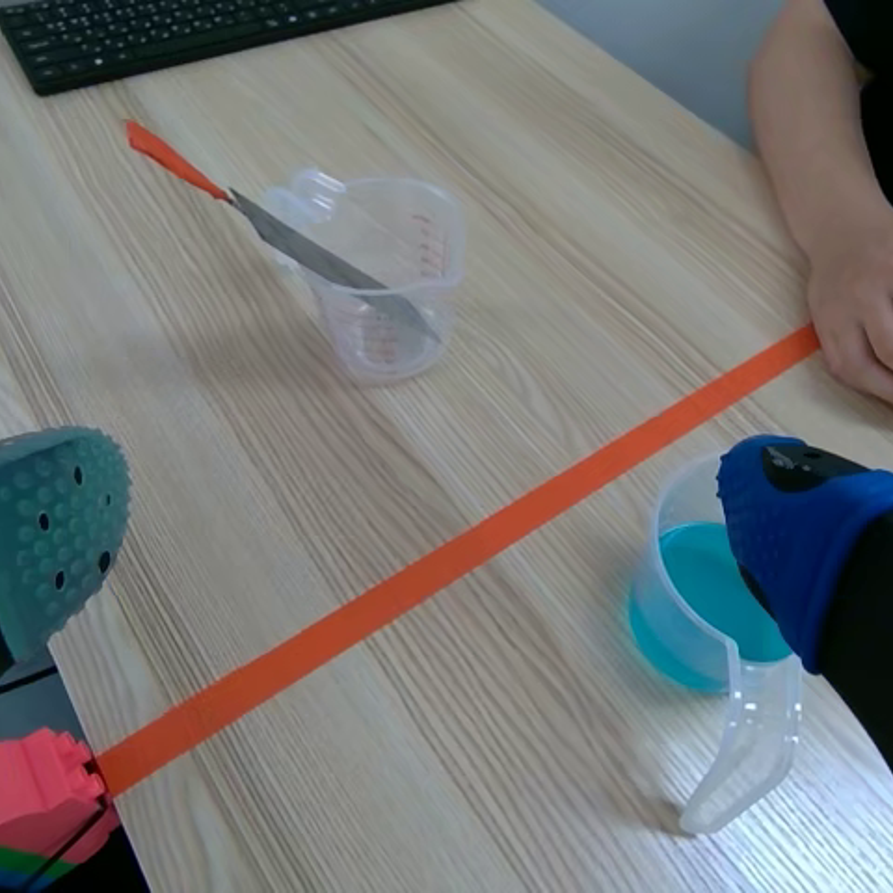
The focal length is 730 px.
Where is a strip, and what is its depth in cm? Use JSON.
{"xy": [216, 706], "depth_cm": 32.9}
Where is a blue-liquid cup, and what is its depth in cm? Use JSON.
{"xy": [696, 622], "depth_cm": 27.9}
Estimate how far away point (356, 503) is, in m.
0.393
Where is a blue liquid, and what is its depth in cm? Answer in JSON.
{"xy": [696, 557], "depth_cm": 36.4}
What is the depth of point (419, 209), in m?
0.419
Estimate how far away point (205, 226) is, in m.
0.506
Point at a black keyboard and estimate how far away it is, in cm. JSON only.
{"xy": [73, 45], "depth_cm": 59.2}
